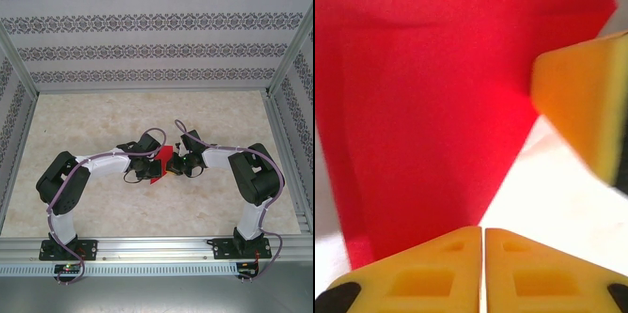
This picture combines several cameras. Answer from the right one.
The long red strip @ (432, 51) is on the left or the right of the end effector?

Relative to the gripper, the long red strip @ (432, 51) is on the left.

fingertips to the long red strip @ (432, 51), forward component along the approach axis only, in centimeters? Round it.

The along-axis distance from the fingertips to the long red strip @ (432, 51) works out to 3 centimeters.

